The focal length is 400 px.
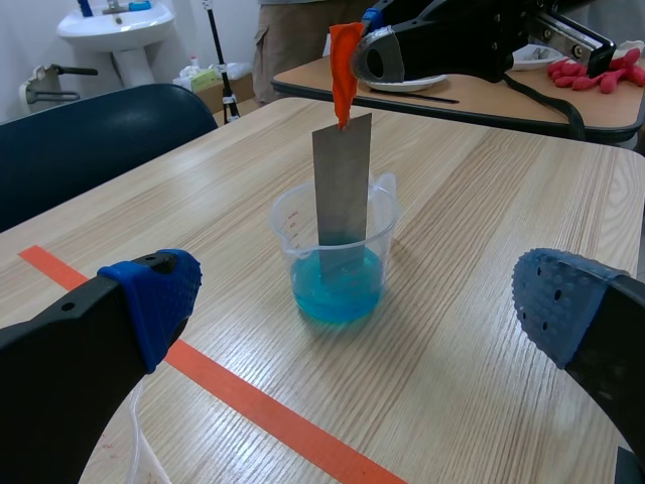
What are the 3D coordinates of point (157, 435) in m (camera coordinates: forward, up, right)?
(0.250, -0.118, -0.107)

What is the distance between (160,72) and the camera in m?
2.24

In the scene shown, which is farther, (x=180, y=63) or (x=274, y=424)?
(x=180, y=63)

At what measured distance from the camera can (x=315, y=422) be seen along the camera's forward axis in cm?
25.0

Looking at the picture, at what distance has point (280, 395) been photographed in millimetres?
267

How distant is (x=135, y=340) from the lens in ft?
0.28

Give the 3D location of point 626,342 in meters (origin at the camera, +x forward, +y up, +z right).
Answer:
(0.074, -0.017, 0.057)

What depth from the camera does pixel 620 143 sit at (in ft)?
1.80

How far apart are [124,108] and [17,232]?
10.54 inches

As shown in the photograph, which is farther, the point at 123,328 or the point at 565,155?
the point at 565,155

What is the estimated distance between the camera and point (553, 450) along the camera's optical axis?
0.743 ft

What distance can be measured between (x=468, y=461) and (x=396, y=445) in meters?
0.04

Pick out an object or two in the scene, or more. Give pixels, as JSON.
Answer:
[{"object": "blue-liquid beaker", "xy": [338, 250]}]

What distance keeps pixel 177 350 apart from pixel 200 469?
95mm

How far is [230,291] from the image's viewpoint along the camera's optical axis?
0.35m

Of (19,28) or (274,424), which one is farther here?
(19,28)

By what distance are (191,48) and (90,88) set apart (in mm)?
625

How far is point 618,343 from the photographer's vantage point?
7.5 centimetres
